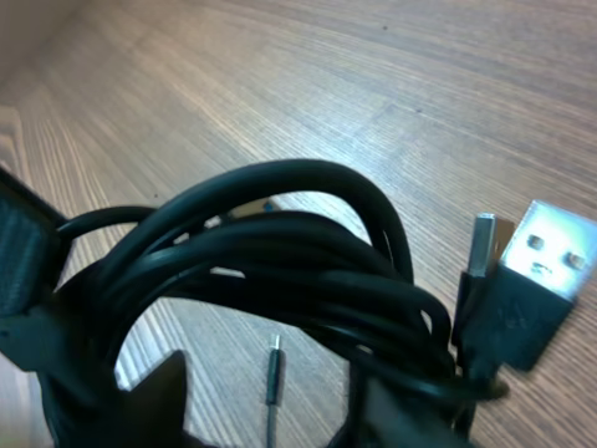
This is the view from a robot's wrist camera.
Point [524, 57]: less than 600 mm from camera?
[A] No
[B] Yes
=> B
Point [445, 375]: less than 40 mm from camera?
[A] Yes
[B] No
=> B
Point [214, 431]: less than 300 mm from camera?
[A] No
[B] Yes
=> B
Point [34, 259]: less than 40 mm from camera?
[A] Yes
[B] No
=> B
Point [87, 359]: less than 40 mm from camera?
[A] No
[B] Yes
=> A
